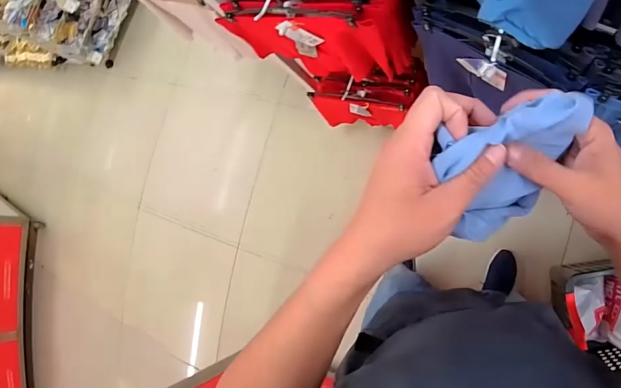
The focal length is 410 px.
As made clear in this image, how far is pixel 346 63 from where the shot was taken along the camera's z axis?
821 millimetres

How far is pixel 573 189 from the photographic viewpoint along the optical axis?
0.815 ft

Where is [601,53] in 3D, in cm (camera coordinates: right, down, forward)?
(43.8, -23.0, 49.5)

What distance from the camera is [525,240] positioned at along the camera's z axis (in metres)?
1.237

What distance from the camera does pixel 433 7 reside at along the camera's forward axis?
1.977ft

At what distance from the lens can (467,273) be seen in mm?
1287

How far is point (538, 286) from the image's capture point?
4.016 ft

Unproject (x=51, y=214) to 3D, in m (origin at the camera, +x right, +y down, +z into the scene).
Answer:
(-1.574, 0.101, 2.109)

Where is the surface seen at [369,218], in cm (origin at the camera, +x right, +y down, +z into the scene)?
(4.0, 1.7, 28.1)

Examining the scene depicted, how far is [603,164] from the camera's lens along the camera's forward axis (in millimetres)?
240

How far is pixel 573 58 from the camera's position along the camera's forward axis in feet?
1.769

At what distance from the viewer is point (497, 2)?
1.534ft
